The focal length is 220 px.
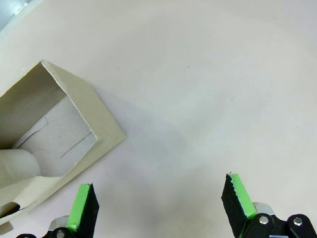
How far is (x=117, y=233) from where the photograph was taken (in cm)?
23.4

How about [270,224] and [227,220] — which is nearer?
[270,224]

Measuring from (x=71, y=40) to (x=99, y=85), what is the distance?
77mm

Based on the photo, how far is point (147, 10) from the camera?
257mm

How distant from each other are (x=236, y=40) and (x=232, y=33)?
0.010 metres

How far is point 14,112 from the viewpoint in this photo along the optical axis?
0.644 feet

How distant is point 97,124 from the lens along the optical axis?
0.176 metres

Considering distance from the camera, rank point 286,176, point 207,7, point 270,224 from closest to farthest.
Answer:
point 270,224 → point 286,176 → point 207,7

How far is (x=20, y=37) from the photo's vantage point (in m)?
0.274

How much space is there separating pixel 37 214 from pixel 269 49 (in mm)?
365

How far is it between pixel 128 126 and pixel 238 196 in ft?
0.524

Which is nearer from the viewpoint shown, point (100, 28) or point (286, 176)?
point (286, 176)

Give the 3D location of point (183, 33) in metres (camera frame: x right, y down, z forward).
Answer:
(0.031, -0.102, 0.250)

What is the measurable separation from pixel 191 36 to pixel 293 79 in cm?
13.4

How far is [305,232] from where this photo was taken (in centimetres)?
7.6

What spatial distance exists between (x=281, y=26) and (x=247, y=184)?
202mm

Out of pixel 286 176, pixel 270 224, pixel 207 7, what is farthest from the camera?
pixel 207 7

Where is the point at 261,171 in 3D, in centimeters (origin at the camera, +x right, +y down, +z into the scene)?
(11.6, 5.7, 22.7)

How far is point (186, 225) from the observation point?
22.8 centimetres

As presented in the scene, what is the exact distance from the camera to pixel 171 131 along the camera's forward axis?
241 millimetres

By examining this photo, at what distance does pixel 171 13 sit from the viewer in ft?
0.833

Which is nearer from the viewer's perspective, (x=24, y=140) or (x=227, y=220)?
(x=227, y=220)

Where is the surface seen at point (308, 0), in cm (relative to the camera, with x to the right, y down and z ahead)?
(22.1, -17.6, 23.9)
